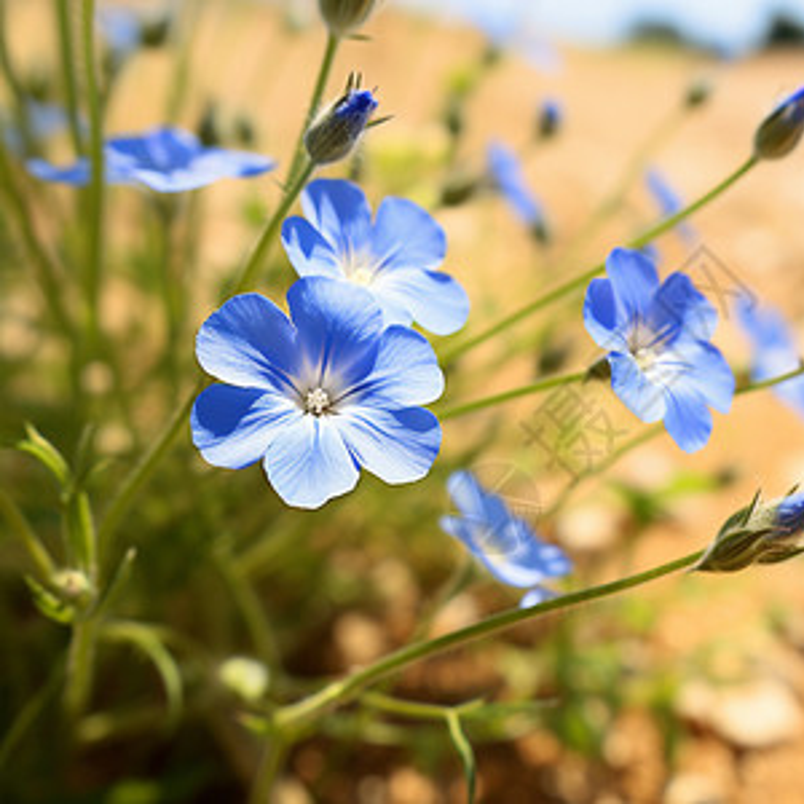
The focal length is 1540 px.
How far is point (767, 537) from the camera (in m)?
0.152
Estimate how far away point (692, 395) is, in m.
0.162
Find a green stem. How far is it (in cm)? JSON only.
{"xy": [448, 641], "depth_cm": 15.1}
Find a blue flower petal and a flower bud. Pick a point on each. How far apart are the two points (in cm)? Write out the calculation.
Blue flower petal: pixel (336, 328), depth ≈ 15.1 cm
Flower bud: pixel (762, 534), depth ≈ 15.3 cm
Offset across the image ≈ 4.7 cm
Depth offset = 15.3 - 15.1 = 0.2 cm
Distance = √(offset across the image² + depth offset²) = √(4.7² + 0.2²) = 4.7 cm
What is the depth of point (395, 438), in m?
0.148
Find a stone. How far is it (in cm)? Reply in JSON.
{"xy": [746, 711], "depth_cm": 25.1}
